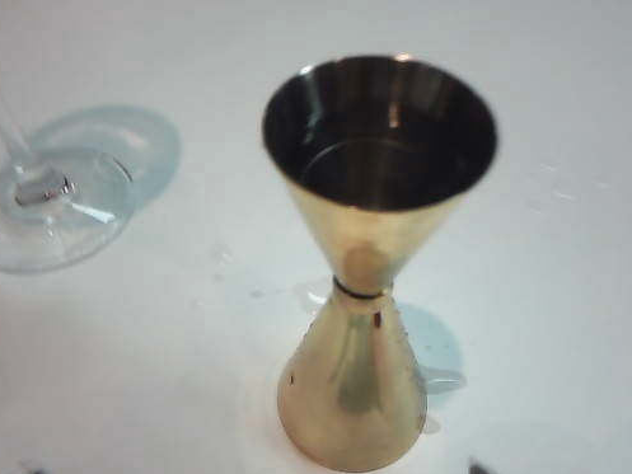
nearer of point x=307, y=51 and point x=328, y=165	point x=328, y=165
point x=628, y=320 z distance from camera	22.3 cm
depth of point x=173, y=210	26.1 cm
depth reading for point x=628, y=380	20.7 cm
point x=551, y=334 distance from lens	21.9 cm
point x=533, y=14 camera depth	36.2 cm
